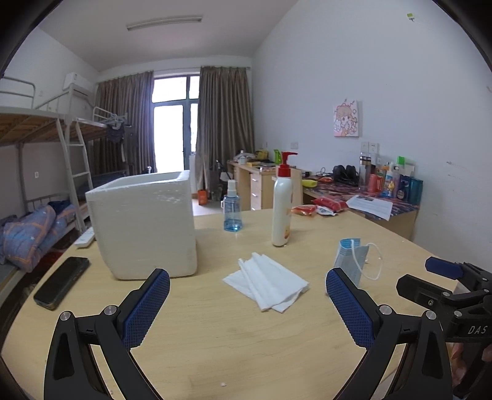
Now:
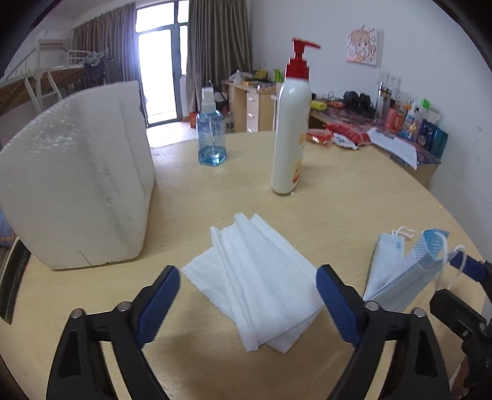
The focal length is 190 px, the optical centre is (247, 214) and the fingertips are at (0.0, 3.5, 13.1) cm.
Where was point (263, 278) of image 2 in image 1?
[269, 280]
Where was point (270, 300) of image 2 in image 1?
[274, 289]
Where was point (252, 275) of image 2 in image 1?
[263, 279]
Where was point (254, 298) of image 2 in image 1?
[265, 288]
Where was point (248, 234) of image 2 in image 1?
[260, 262]
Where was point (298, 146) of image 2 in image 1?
[286, 216]
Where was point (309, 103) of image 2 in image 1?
[300, 185]
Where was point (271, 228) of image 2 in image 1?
[273, 260]
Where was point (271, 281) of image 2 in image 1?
[274, 281]
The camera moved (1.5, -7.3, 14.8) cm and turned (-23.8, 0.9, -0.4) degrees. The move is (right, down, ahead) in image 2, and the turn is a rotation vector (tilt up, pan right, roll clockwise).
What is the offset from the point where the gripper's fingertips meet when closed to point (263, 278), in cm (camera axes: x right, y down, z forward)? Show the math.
Match in image 1: (269, 280)
Lens distortion: small
Corrected for the turn = (269, 280) rotated by (23.8, -0.9, 0.4) degrees = (265, 199)
Disparity in y = 199 - 278 = -79 px
Pixels from centre = 199 - 214 = -15 px
Depth = (focal length · move down - pixels from centre · move ahead) / disparity = (190 · (-7.3) - (-15) · 14.8) / (-79) = (-1387 - (-222)) / (-79) = -1165 / (-79) = 14.7 cm
Right of the camera ≈ 1.3 cm
Down from the camera ≈ 5.2 cm
Offset = (right, down, depth) - fingertips = (1.3, 5.2, 14.7) - (0.0, 3.5, 13.1) = (1.3, 1.7, 1.6) cm
If I closed now, would that point be between the fingertips? no
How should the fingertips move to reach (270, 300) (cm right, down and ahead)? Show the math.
Match in image 1: (274, 289)
Lens distortion: small
Corrected for the turn = (274, 289) rotated by (23.8, -0.9, 0.4) degrees = (269, 207)
Disparity in y = 207 - 300 = -93 px
Pixels from centre = 207 - 214 = -7 px
Depth = (focal length · move down - pixels from centre · move ahead) / disparity = (190 · (-7.3) - (-7) · 14.8) / (-93) = (-1387 - (-103.6)) / (-93) = -1283.4 / (-93) = 13.8 cm
Right of the camera ≈ 1.8 cm
Down from the camera ≈ 6.9 cm
Offset = (right, down, depth) - fingertips = (1.8, 6.9, 13.8) - (0.0, 3.5, 13.1) = (1.8, 3.4, 0.7) cm
If I closed now, would that point be between the fingertips? no
